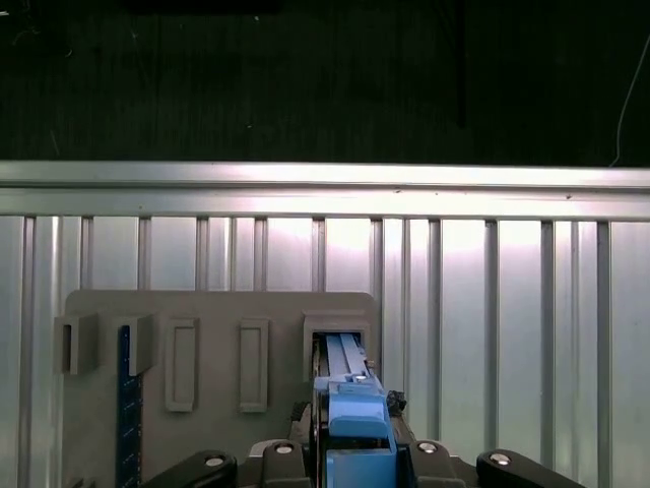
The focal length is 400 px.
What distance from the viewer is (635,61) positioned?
1.092 m

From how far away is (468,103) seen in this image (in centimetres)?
107.6

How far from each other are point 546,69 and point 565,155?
0.241 meters

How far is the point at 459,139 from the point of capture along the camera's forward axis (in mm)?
1067

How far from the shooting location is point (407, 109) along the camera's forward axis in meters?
1.073

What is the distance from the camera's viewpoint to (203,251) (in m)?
0.273

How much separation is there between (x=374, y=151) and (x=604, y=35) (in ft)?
2.367

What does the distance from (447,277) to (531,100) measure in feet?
3.359

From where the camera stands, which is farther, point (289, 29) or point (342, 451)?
point (289, 29)

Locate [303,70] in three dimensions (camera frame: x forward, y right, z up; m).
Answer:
(1.077, -0.059, 0.478)

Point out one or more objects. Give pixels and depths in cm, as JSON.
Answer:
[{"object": "holder plate", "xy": [204, 306], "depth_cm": 26.4}, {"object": "disk", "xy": [350, 390], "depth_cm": 13.1}]

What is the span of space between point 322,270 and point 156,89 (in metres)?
1.010

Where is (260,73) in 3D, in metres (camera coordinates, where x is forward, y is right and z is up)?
(1.074, -0.174, 0.469)

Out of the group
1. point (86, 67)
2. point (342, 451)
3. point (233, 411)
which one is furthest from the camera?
point (86, 67)

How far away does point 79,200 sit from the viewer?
272mm

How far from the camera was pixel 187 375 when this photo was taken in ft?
0.839

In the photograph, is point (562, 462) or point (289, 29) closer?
point (562, 462)

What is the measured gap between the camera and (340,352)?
19.2 cm
